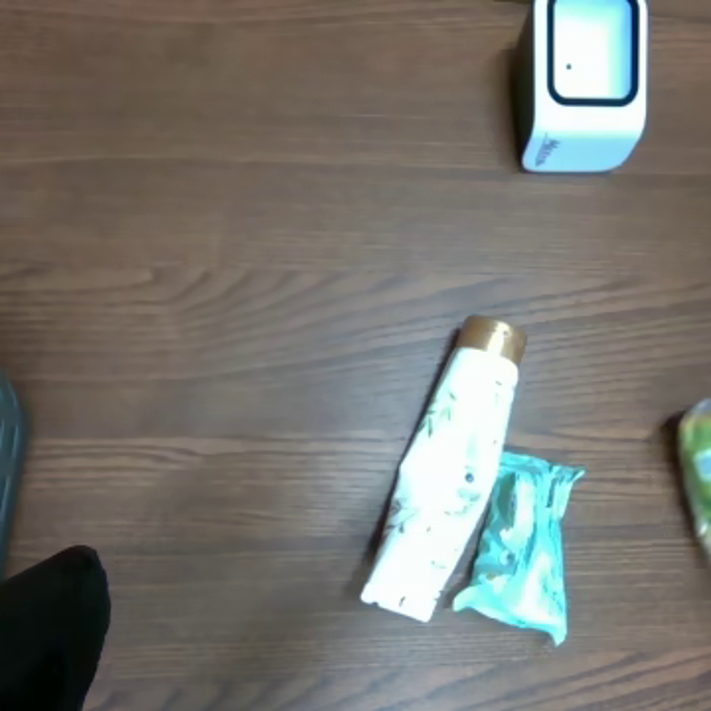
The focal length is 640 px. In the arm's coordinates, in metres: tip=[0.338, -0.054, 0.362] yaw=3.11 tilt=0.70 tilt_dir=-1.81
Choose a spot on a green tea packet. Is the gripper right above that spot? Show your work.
Green tea packet: at (516, 593)
Going straight down, the gripper lands at: (339, 519)
Gap right in the image ≈ 0.116 m
Gap up in the image ≈ -0.045 m
Image right, in the arm's axes = (cos(yaw), sin(yaw)) = (cos(3.11), sin(3.11)) = (-1.000, 0.032)
Image up, in the arm's axes = (-sin(yaw), cos(yaw)) = (-0.032, -1.000)
Move = gap right × image right + gap up × image up = 0.116 × (-1.000, 0.032) + (-0.045) × (-0.032, -1.000) = (-0.115, 0.049) m
New position = tip + move = (0.338, -0.054) + (-0.115, 0.049) = (0.223, -0.005) m
Length of the move = √((-0.115)² + 0.049²) = 0.125 m
Lined up (within 0.02 m)? 0.125 ≥ 0.02, so no
